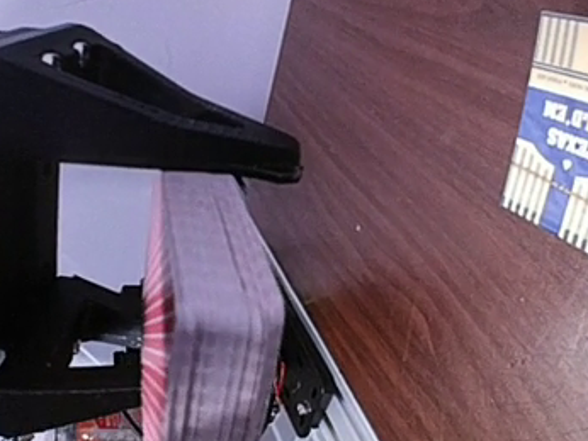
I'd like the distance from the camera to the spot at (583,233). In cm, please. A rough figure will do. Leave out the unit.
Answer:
22
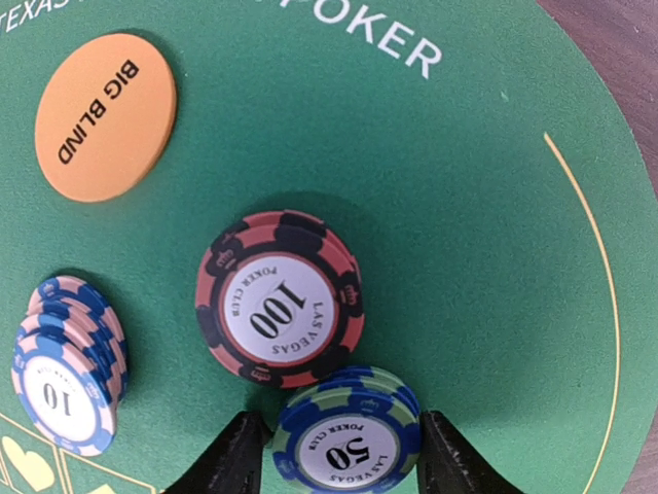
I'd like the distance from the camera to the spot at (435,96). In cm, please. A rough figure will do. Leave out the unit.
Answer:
9
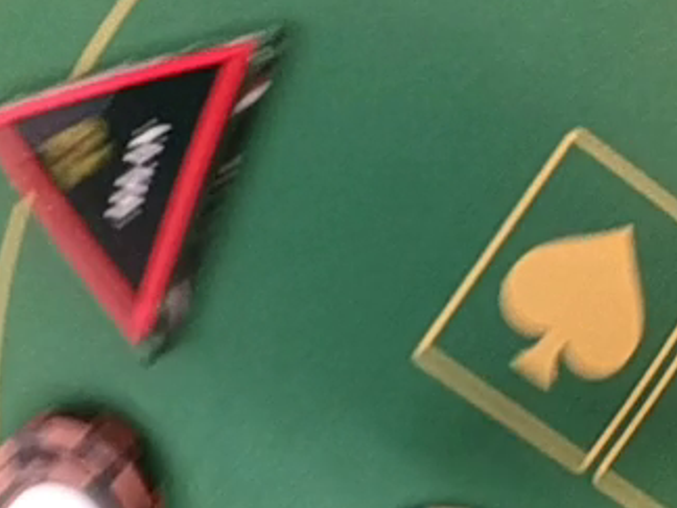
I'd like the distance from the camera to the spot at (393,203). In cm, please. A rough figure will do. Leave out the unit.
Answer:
14
